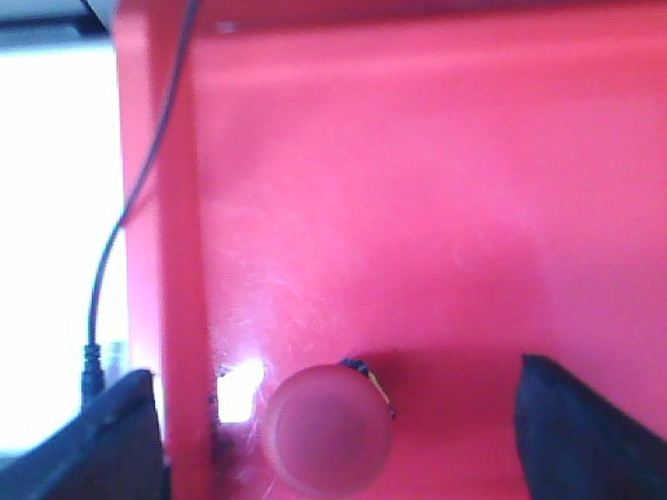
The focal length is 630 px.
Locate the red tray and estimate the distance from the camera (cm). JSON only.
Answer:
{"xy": [468, 200], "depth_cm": 27.0}

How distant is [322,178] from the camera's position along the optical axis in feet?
0.896

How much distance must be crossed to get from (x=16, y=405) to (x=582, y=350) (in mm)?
232

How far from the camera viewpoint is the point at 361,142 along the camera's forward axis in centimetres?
27.5

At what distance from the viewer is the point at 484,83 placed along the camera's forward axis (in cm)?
27.6

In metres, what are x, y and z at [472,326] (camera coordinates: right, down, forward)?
(0.058, 0.032, 0.263)

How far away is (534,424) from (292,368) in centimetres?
16.4

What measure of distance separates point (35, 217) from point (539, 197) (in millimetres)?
215

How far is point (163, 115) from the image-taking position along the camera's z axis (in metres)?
0.262

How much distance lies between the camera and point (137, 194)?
24.9 centimetres

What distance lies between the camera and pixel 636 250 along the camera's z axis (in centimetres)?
26.5

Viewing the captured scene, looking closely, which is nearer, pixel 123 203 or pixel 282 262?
pixel 123 203

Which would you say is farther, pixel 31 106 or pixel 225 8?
pixel 31 106

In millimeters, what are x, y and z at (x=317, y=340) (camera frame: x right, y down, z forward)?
(-7, 38, 264)

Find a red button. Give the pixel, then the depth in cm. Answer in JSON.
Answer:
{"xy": [327, 429], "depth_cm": 18.4}

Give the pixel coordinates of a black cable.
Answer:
(160, 132)

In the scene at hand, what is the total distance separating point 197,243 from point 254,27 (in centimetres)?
9.4

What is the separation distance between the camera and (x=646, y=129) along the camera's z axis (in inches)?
10.72

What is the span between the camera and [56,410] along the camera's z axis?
0.262m

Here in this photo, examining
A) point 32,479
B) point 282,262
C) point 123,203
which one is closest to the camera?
point 32,479
